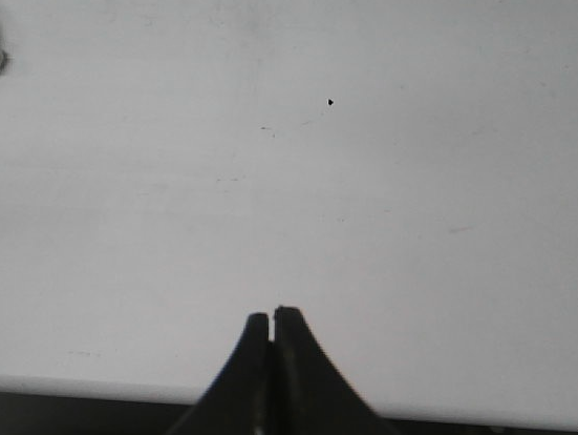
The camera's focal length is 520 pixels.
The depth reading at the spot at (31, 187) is 36.6 cm.
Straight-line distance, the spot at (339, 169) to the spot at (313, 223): 4.8 cm.
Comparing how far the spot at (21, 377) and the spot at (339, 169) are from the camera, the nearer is the spot at (21, 377).
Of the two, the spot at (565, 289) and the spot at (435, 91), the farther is the spot at (435, 91).
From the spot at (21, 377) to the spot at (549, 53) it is 46.6 cm.
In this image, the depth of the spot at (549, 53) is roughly 44.2 cm.
